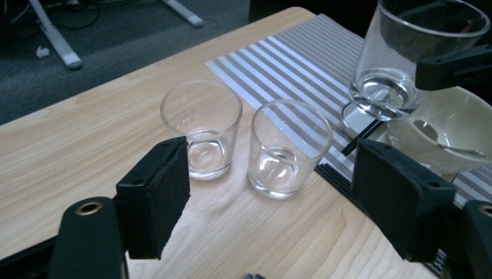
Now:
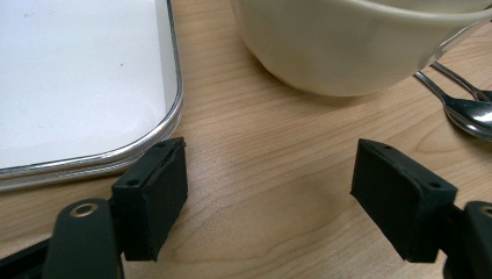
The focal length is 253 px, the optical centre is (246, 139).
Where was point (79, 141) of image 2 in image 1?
out of view
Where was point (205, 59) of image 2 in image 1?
out of view
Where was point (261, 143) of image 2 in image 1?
out of view
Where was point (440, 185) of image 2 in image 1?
on the gripper
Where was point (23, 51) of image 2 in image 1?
out of view
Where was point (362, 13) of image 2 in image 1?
out of view
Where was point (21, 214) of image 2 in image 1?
out of view
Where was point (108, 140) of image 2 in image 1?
out of view
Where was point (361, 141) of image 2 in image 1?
on the gripper
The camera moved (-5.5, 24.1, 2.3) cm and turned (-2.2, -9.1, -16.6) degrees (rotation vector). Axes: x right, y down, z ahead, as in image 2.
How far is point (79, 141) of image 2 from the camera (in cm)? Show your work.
Same point in image 1: out of view, so can't triangulate
Estimated depth: about 10.5 cm
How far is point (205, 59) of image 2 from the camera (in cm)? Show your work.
Same point in image 1: out of view, so can't triangulate
Estimated depth: about 14.6 cm
